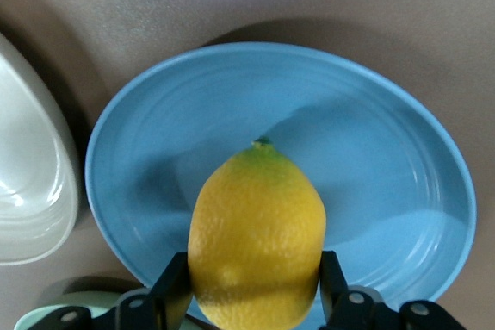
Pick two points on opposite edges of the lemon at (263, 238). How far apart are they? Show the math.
Real size: about 5.7 cm
Endpoints: (190, 227), (322, 247)
Size in pixels = sqrt((322 - 190)^2 + (247 - 227)^2) = 134 px
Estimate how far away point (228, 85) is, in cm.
16.6
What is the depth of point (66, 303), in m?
0.257
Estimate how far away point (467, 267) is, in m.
0.213
